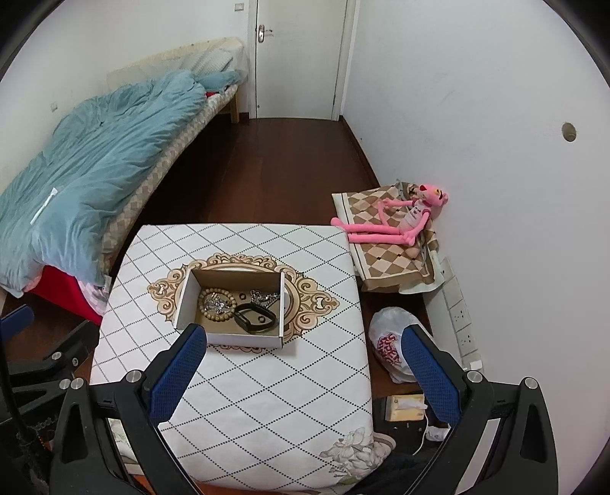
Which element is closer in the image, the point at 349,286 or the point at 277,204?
the point at 349,286

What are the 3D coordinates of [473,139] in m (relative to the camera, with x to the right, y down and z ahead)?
(0.533, -0.373, 0.524)

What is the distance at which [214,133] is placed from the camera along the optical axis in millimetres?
1852

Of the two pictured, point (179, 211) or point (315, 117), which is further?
point (315, 117)

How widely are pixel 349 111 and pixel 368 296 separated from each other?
71.23 inches

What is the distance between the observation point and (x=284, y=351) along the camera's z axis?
1.293 feet

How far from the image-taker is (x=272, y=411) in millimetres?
327

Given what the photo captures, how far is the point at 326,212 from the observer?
4.202 ft

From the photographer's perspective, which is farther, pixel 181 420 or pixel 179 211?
pixel 179 211

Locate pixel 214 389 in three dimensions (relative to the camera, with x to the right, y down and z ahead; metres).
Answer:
(-0.152, 0.225, 0.338)

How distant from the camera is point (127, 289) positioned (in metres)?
0.429

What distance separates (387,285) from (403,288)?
0.070 m

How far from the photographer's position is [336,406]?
0.337 meters

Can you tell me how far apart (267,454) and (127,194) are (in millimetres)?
798

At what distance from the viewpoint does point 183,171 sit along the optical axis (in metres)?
1.460

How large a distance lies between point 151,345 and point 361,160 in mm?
1745

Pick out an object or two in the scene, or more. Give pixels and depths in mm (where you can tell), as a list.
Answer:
- open cardboard box (182,297): 363 mm
- pink plush toy (400,221): 858 mm
- blue duvet (95,152)
- black band (255,321)
- patterned table (274,380): 360 mm
- wooden bead bracelet (210,315)

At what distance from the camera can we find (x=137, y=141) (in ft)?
2.089
